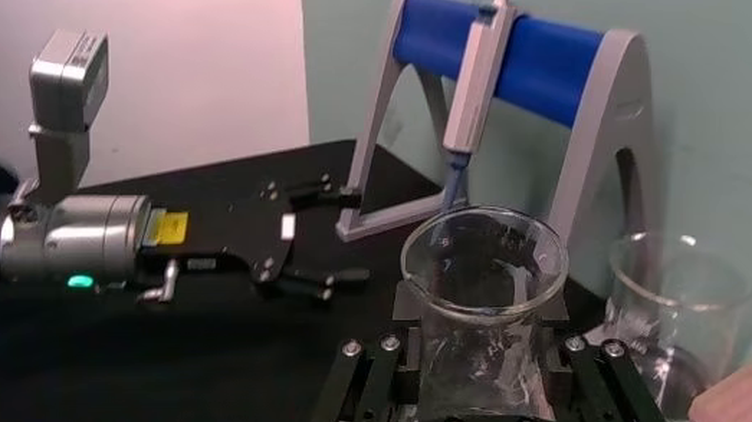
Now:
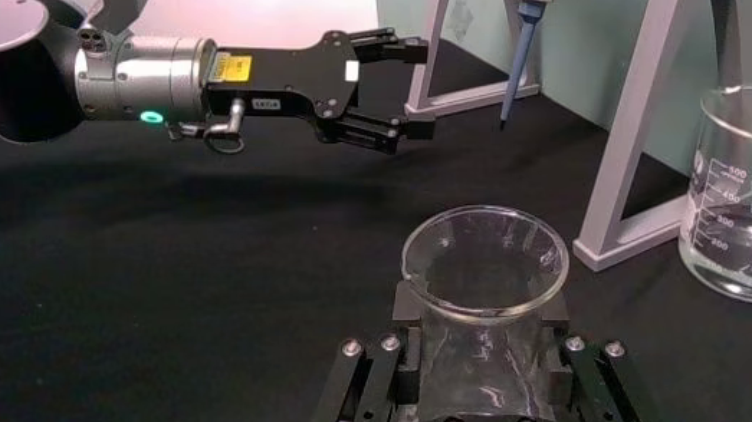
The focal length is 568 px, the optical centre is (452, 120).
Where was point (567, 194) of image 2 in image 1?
hidden
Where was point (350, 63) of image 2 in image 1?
[286, 218]
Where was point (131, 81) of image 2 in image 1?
[61, 248]
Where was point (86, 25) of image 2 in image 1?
[18, 200]
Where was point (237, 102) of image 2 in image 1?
[172, 264]
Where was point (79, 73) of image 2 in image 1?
[5, 243]
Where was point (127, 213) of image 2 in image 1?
[40, 364]
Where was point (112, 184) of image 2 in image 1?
[24, 328]
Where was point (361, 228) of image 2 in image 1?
[293, 373]
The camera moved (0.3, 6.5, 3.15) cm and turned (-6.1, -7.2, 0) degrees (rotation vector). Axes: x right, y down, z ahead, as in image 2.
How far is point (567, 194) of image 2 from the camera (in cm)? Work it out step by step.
Match in image 1: hidden, so can't triangulate
Depth by eye: about 47.7 cm
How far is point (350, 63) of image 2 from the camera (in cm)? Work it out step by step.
Match in image 1: (286, 218)
Lens distortion: small
Corrected for the turn = (286, 218) rotated by (6.1, 7.2, 0) degrees = (363, 155)
Shift in y = 155 - 63 = 92 px
Pixels from centre = 155 - 120 = 35 px
Depth = (focal length * move down - pixels from centre * move ahead) / shift = (568 * 6.5 - 35 * 3.15) / 92 = (3692 - 110.25) / 92 = 3581.75 / 92 = 38.9 cm
